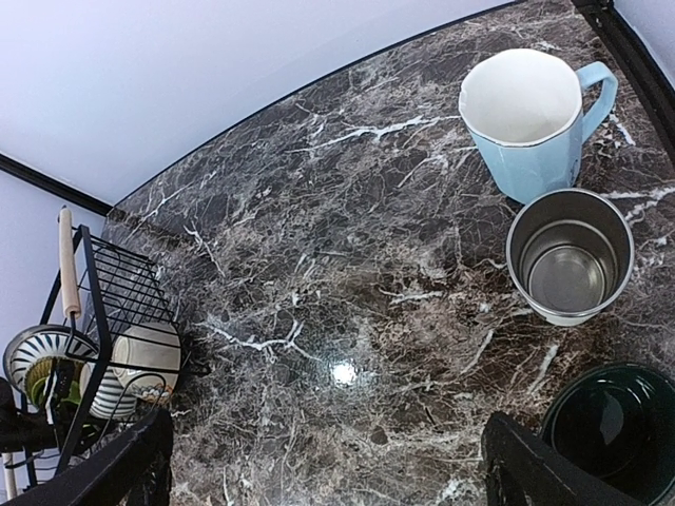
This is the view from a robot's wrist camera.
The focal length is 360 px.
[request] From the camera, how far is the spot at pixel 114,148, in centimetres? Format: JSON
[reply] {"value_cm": 67.3}
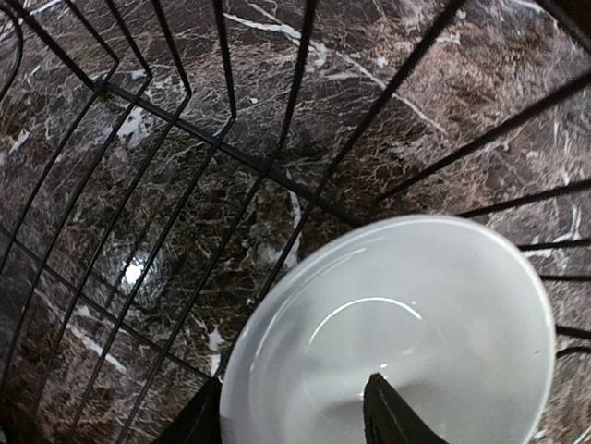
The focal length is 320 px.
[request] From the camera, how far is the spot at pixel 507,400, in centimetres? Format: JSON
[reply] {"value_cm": 8.2}
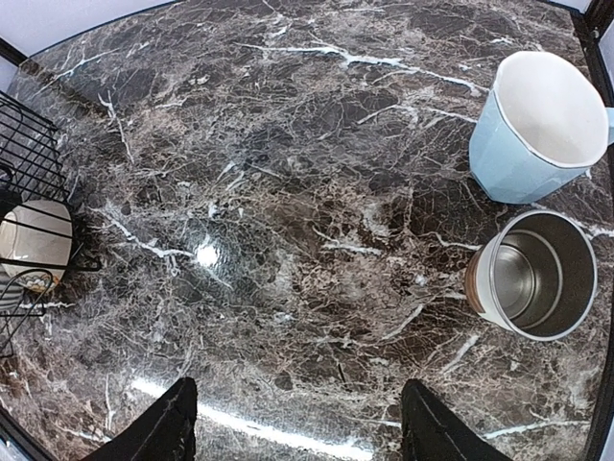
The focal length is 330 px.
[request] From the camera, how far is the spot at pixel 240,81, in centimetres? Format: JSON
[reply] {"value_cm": 33.2}
